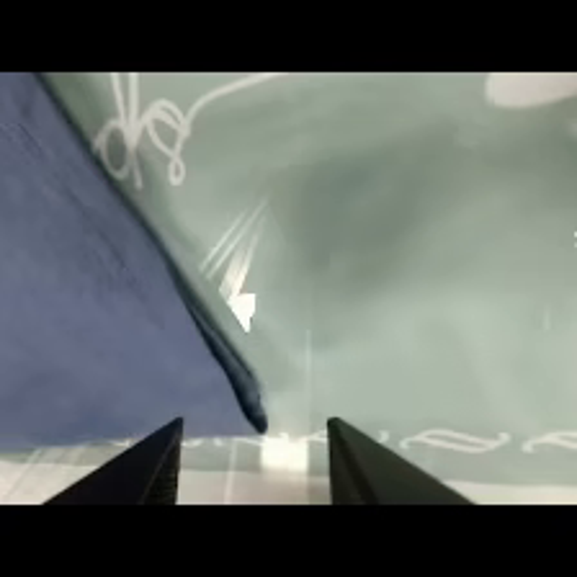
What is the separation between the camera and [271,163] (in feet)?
0.514

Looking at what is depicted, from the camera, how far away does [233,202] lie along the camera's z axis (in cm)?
16.9

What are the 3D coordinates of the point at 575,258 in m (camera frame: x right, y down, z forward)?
(0.080, -0.015, 0.146)

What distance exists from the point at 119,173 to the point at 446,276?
99 mm

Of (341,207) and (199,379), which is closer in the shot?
(341,207)

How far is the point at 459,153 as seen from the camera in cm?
13.8

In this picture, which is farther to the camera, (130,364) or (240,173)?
(130,364)

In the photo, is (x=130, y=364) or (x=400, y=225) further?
(x=130, y=364)

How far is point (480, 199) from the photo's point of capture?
144 mm

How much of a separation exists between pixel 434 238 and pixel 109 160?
95 millimetres

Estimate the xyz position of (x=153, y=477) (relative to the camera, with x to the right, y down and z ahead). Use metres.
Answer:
(-0.025, 0.040, 0.151)

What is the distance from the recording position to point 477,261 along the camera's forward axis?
15.5 centimetres

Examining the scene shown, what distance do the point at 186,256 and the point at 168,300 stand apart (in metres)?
0.022

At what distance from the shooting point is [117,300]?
0.701 feet

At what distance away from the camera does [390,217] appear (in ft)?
0.510

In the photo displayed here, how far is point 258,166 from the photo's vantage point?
6.23 inches

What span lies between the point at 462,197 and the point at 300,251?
48mm

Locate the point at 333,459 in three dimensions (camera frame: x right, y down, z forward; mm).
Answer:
(26, 44, 186)

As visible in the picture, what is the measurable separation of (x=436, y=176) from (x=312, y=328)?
0.214 feet

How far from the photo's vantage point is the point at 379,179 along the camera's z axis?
149 mm

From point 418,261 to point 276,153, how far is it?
48 mm
